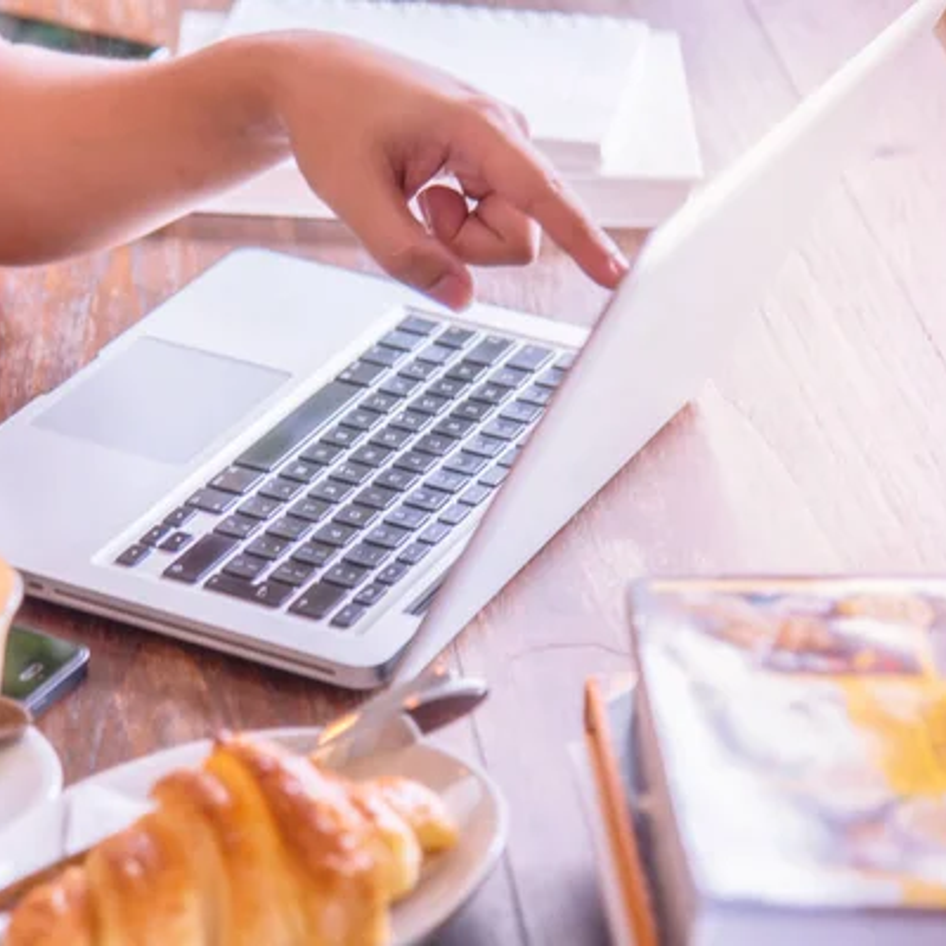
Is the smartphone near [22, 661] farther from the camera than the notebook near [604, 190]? No.
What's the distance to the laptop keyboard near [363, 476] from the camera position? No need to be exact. 144 cm.
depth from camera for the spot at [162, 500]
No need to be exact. 142 cm.
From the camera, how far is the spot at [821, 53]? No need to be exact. 199 cm.
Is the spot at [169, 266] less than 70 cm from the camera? No.
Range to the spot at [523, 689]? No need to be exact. 132 cm.
